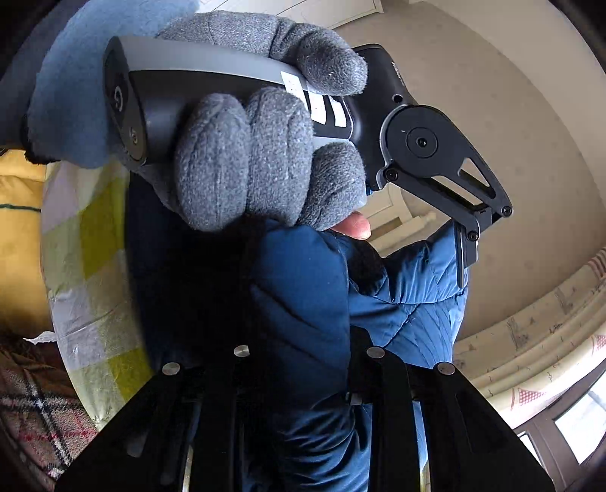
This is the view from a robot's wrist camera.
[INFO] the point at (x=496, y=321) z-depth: 98 centimetres
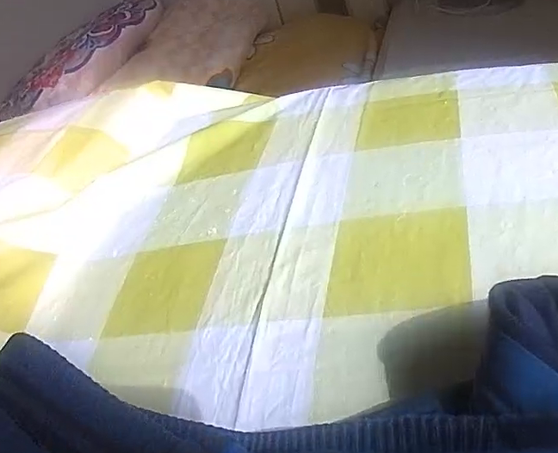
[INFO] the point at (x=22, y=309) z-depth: 27 centimetres
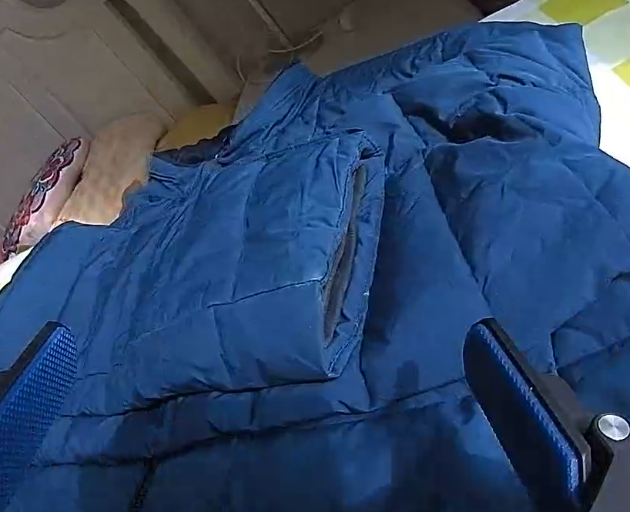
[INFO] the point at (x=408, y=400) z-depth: 16 centimetres
